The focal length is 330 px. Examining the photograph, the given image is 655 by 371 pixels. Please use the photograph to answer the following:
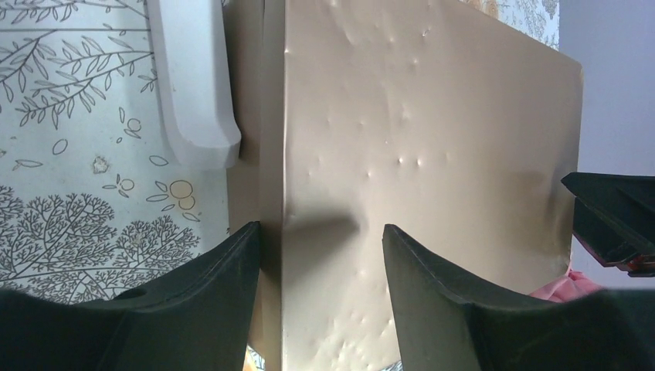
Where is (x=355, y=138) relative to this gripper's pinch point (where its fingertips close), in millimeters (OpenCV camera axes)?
(14, -42, 3)

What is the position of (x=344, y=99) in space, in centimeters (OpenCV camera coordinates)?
(0.6, -4.0, 14.7)

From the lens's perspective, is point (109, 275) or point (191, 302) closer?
point (191, 302)

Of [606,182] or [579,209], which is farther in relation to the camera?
[579,209]

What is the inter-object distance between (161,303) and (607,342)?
2.74 inches

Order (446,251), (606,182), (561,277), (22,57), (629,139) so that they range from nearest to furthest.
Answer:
(22,57)
(446,251)
(606,182)
(561,277)
(629,139)

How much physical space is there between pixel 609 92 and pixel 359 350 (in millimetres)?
577

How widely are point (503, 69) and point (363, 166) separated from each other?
14.1cm

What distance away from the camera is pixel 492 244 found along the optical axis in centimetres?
23.6

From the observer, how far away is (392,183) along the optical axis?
0.169m

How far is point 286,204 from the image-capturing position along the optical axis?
13.4cm

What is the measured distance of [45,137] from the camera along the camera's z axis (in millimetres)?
136

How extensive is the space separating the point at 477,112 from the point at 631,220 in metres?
0.161

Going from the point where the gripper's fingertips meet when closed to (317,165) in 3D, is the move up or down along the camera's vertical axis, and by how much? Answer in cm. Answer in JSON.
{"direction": "up", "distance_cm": 2.9}

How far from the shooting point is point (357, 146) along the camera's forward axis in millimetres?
153

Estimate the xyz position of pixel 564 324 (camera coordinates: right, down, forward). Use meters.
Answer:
(0.029, 0.017, 0.041)

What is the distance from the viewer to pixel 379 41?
0.155m

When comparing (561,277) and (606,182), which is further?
(561,277)

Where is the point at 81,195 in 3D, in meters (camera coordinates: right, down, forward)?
(-0.109, 0.003, 0.144)

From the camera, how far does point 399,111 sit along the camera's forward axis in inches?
6.58

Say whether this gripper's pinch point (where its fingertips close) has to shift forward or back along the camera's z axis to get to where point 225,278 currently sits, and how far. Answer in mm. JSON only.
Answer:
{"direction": "back", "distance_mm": 56}

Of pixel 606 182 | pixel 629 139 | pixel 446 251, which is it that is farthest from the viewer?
pixel 629 139

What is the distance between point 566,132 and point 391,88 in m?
0.230

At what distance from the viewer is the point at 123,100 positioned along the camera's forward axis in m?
0.152

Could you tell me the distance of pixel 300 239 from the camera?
13.9 cm

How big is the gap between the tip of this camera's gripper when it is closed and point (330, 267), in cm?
1.6
